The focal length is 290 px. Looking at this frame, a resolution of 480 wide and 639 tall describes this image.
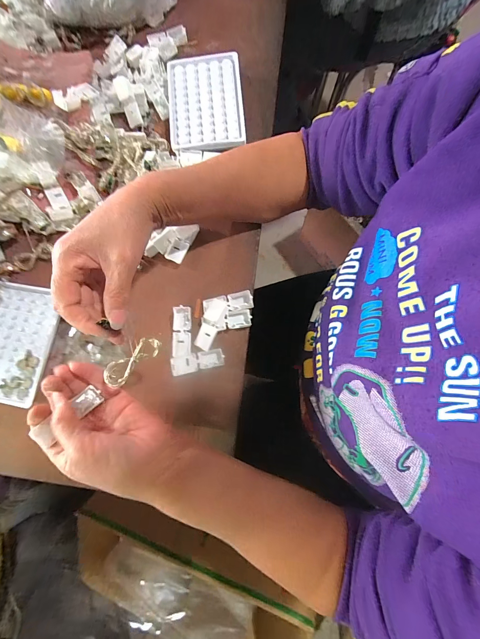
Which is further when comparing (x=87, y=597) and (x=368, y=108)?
(x=87, y=597)

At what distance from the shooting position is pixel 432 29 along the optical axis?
652 mm

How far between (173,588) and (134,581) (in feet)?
0.299

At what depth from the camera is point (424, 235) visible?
215mm

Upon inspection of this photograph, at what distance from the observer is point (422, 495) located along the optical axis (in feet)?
0.659

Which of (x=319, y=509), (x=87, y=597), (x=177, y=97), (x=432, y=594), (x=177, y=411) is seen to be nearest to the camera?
(x=432, y=594)

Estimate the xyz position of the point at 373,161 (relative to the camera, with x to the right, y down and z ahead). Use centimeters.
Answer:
(11.9, -14.1, 25.6)

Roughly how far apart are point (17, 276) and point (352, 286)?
15.17 inches

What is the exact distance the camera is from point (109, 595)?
0.634 m

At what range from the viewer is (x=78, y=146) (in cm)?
34.5

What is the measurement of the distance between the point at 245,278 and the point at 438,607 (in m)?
0.298

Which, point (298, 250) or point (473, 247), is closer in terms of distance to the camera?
point (473, 247)

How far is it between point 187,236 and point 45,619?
796 mm

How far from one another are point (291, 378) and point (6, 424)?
1.401 feet

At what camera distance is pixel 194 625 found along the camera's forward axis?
2.081 ft

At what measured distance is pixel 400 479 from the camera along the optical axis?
21.0 cm

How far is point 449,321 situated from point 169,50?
0.501m

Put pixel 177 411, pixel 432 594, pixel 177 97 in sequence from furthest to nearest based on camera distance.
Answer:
pixel 177 97 → pixel 177 411 → pixel 432 594

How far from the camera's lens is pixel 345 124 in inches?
10.86

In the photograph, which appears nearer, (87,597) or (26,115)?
(26,115)

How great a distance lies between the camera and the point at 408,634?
0.184 meters

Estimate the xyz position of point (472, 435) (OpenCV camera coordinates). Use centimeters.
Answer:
(12.4, 6.2, 15.4)

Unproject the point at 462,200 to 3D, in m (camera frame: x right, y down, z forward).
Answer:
(0.146, -0.079, 0.190)
